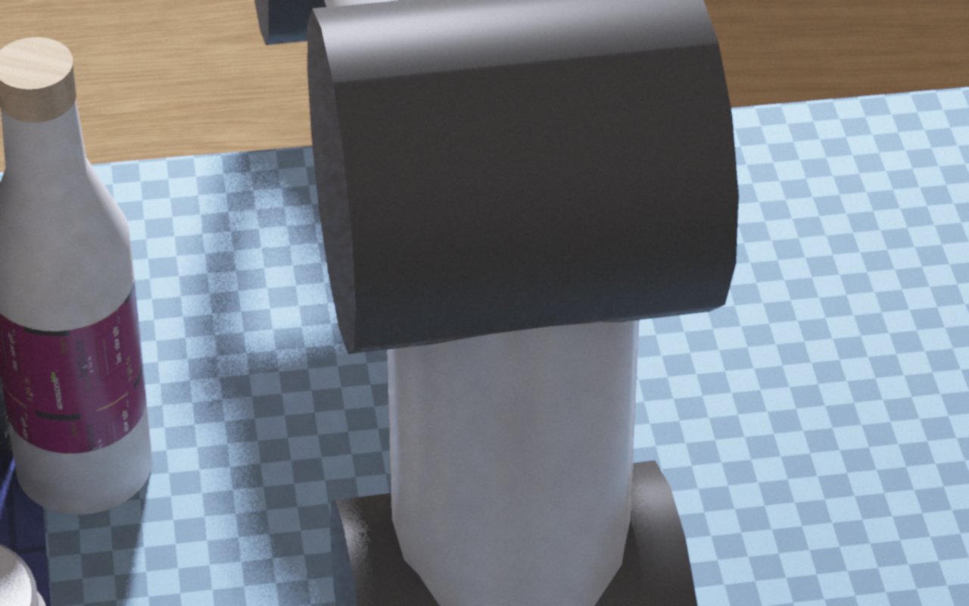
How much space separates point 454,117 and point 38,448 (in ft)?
1.37

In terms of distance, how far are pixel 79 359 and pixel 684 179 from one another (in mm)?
385

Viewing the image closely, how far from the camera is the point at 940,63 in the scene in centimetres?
187.7

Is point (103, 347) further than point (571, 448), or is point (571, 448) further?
point (103, 347)

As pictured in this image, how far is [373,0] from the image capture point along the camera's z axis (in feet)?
2.95

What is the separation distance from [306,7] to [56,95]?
101 millimetres

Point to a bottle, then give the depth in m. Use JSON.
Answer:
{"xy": [65, 299], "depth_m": 1.079}

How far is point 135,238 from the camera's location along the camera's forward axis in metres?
1.29

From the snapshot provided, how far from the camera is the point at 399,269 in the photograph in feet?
2.60

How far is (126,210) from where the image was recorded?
1307mm

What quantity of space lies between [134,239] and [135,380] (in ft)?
0.55

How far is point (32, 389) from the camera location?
3.674ft

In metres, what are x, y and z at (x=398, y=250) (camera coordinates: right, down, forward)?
(-0.025, -0.015, 0.790)

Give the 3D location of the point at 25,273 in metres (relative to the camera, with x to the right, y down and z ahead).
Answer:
(-0.182, -0.012, 1.073)

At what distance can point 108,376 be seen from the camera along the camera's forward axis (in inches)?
44.12

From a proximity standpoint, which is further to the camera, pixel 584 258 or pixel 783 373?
pixel 783 373

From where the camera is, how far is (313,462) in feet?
3.93

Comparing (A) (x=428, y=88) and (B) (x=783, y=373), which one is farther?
(B) (x=783, y=373)
